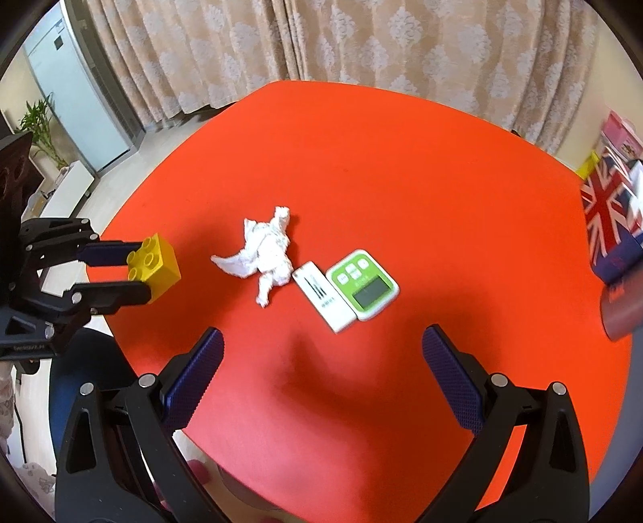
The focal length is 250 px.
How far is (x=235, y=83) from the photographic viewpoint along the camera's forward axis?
1.02 metres

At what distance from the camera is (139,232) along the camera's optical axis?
25.4 cm

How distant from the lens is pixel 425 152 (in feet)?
0.84

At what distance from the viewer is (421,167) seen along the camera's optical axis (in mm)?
244

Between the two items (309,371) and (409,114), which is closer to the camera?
(309,371)

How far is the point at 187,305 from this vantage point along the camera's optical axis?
0.649 ft

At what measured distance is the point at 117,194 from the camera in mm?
1212

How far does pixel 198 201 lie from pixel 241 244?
0.10 m

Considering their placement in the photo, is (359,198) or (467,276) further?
(359,198)

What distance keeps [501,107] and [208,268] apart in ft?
3.95

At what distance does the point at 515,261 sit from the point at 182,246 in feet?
1.08

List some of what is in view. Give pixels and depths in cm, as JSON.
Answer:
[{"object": "green timer", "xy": [364, 284], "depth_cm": 18.2}, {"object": "white flat case", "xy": [324, 300], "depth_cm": 17.8}]

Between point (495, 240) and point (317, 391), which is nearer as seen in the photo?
point (317, 391)

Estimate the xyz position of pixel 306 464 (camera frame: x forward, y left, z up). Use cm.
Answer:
(12.8, 1.0, -14.0)

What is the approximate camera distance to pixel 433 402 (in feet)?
0.46

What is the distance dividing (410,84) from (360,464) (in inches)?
46.14

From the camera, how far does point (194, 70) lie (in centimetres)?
94.6

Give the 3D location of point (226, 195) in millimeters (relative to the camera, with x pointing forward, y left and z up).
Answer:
(257, 107, 73)
